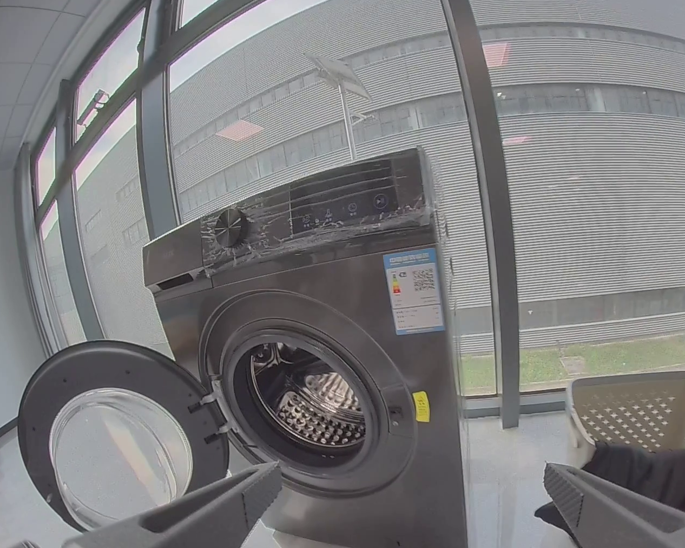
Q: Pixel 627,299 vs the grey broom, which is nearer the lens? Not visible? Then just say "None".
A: None
Q: Point to the basket. Not visible? Then just say "None".
A: 654,412
